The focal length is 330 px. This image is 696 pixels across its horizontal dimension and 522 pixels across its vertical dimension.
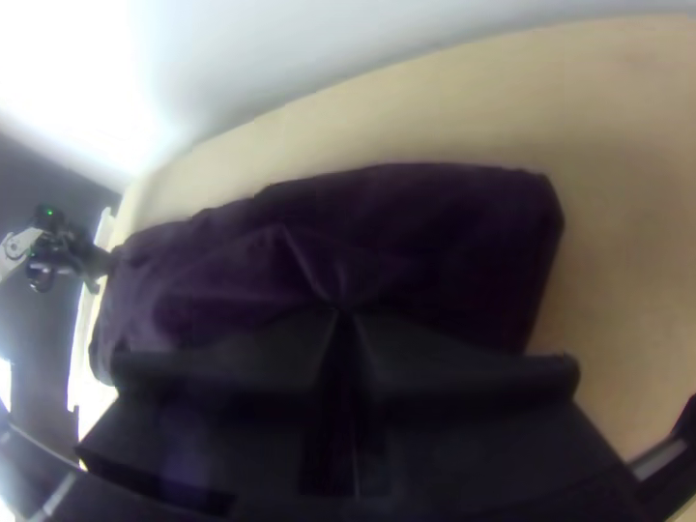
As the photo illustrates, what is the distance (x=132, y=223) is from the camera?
19.94 inches

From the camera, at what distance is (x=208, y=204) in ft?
1.04

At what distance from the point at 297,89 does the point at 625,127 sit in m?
0.40

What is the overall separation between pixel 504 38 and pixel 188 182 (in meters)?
0.37

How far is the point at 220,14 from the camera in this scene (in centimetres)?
28.1

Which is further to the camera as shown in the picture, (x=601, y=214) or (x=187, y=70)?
(x=187, y=70)

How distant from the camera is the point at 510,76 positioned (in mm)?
148

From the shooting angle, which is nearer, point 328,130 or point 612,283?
point 612,283

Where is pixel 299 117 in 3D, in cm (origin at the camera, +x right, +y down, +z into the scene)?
(-4.2, -12.0, 26.0)

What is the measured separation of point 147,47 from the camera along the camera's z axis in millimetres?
342

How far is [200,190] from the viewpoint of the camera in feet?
1.12

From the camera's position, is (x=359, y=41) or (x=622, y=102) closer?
(x=622, y=102)

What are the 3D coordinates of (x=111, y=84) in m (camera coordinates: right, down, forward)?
(-0.455, -0.318, 0.444)

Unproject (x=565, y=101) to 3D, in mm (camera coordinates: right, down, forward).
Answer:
(110, -76, 126)

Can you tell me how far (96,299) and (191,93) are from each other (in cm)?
49.0

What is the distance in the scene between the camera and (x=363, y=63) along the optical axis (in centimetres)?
33.1

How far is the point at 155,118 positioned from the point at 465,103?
64.1 cm

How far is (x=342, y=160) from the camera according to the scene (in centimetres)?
21.1

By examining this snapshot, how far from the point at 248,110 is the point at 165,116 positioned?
0.729ft

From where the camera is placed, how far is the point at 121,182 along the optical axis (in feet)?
3.79

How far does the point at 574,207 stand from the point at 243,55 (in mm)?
406

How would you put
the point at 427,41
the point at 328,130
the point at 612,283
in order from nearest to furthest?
the point at 612,283 → the point at 328,130 → the point at 427,41

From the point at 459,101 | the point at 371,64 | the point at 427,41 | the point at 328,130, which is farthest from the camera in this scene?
the point at 371,64
